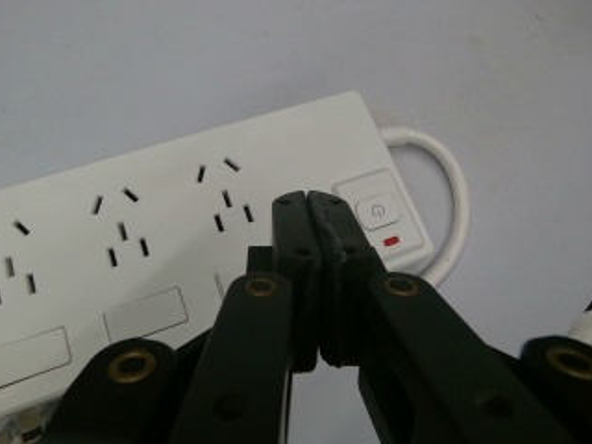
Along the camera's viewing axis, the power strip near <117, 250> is 6.1 inches out.
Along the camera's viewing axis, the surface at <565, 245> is 8.1 inches out.
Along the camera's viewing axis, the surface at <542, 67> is 9.4 inches out.
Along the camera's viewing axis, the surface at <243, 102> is 8.2 inches out.
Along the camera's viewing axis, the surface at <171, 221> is 6.4 inches out.
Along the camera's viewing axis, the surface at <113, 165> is 6.6 inches out.
